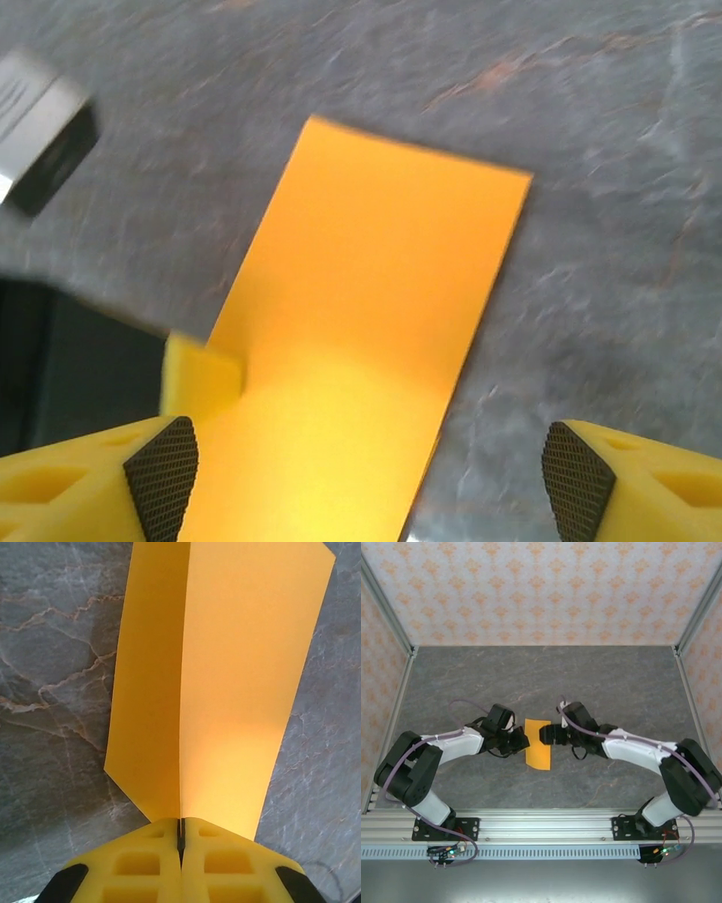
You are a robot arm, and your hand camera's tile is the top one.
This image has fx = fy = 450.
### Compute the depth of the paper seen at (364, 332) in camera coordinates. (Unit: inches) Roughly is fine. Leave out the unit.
7

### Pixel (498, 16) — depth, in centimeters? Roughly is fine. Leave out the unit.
19

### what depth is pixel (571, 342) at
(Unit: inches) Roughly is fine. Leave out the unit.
6

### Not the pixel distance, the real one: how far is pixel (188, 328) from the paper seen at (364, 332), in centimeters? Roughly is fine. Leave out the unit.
10

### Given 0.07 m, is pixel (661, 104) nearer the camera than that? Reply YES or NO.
NO

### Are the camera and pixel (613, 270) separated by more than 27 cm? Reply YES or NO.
NO

